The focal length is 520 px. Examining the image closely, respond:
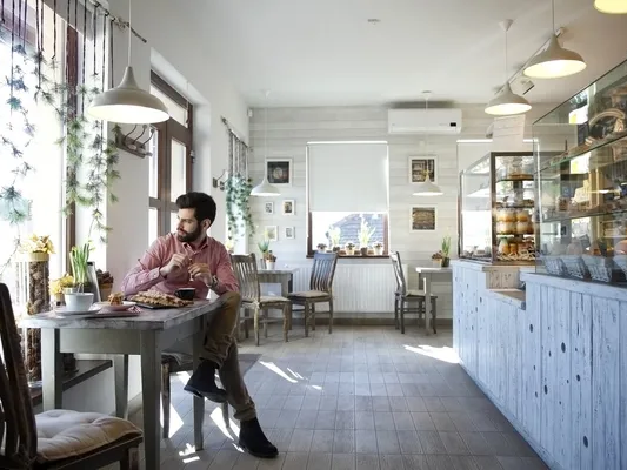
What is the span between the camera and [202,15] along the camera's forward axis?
14.9 feet

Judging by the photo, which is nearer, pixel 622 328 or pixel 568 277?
pixel 622 328

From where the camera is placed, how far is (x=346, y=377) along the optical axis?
4338mm

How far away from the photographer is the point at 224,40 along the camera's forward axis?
5.11 meters

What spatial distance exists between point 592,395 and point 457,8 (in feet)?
11.6

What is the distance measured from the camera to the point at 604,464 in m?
1.96

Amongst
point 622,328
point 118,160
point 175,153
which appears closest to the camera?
point 622,328

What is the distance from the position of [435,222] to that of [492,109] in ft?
9.29

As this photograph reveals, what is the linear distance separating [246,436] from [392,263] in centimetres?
492

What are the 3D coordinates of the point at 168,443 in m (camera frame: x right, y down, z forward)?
(-0.79, 1.14, 2.85)

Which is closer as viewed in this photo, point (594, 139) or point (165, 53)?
point (594, 139)

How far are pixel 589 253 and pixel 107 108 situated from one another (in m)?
2.27

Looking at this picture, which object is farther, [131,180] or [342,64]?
[342,64]

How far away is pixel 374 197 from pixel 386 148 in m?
0.73

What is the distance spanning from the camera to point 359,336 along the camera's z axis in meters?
6.38

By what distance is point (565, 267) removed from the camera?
250 centimetres

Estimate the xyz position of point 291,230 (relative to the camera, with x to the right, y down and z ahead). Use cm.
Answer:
(-32, -6, 753)

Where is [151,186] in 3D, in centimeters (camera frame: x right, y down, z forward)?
(-139, -42, 447)

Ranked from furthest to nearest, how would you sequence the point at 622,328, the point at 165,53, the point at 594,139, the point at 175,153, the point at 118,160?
the point at 175,153 → the point at 165,53 → the point at 118,160 → the point at 594,139 → the point at 622,328

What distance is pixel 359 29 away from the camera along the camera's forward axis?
4.89 meters

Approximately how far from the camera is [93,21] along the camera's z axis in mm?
3045

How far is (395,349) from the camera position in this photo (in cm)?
557

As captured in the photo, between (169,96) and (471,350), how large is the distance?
3.42 meters
